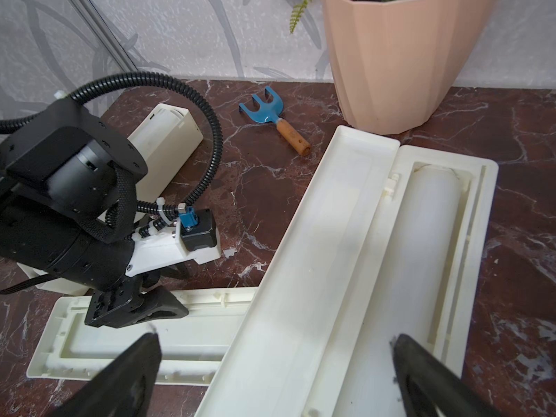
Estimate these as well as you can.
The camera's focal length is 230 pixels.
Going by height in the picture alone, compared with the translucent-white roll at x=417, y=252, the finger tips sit lower.
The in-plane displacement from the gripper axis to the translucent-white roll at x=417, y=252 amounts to 13.9 centimetres right and 4.9 centimetres down.
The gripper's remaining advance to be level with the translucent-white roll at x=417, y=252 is 12.6 centimetres.
